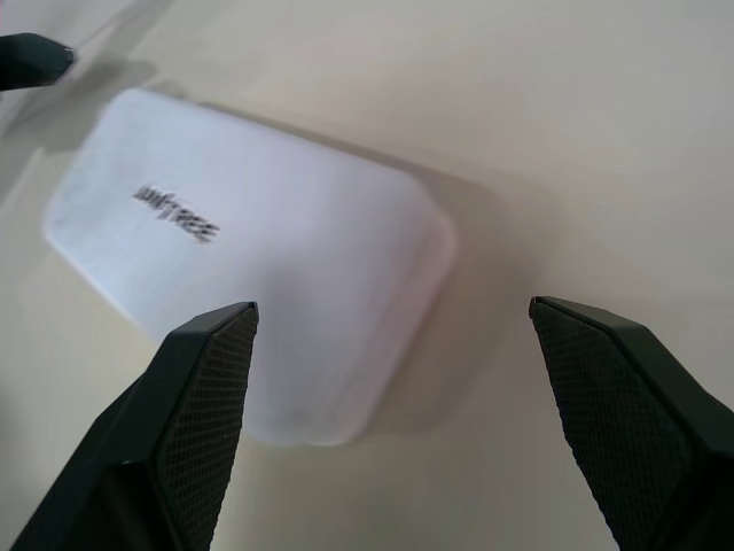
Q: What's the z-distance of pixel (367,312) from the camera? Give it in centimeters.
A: 11.7
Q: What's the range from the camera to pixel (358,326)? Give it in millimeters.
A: 116
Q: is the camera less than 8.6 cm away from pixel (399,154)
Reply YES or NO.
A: NO.
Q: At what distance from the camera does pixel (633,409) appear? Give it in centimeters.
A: 6.5
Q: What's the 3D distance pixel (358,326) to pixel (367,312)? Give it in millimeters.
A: 4
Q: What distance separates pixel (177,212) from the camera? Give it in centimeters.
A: 15.6
